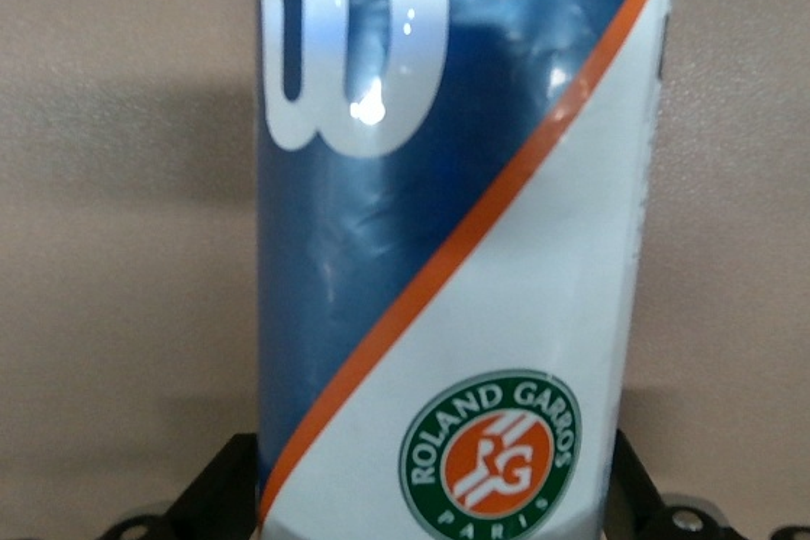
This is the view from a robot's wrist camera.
Q: What is the up/down distance the TCP must travel in the tool frame to align with the can at (451, 236)? No need to be exact. Say it as you would aloud.
A: three inches up
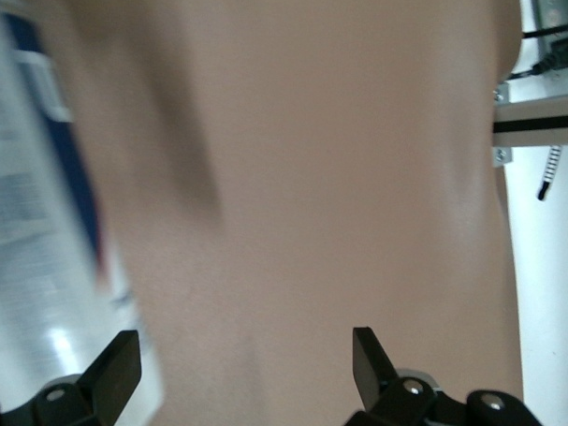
Q: What is the up/down distance the TCP must travel in the tool frame to align with the can at (25, 210)? No need to be exact. Say it as you would aloud.
A: two inches up
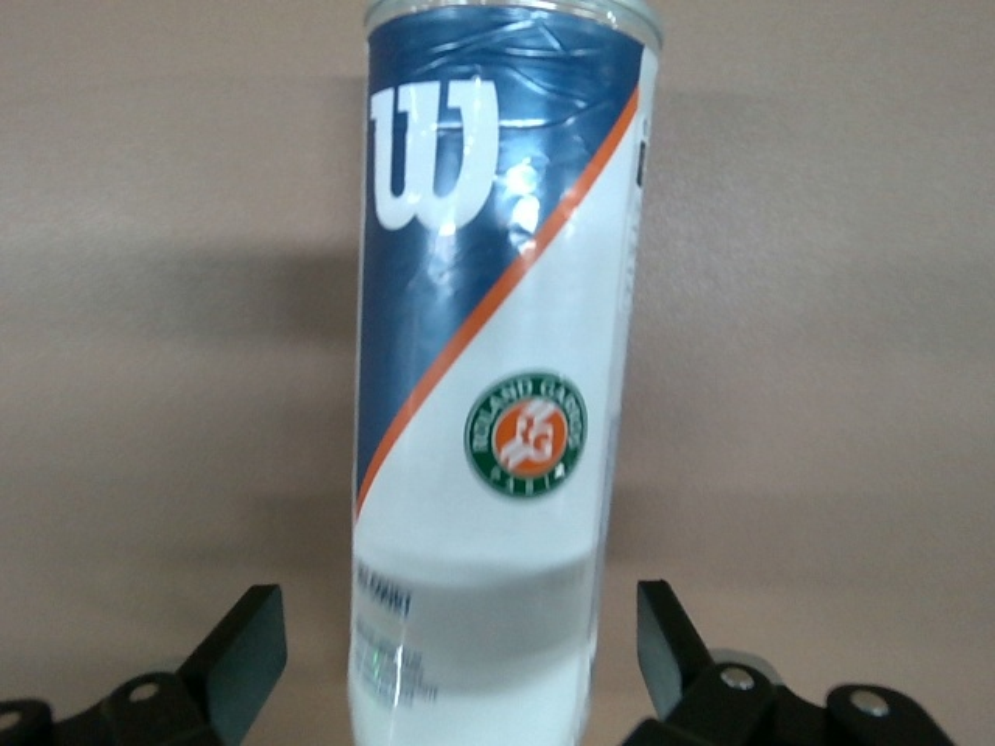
Q: What is the up/down distance the TCP must travel in the tool frame to align with the can? No need to be exact. Say it as you would aloud.
A: two inches up
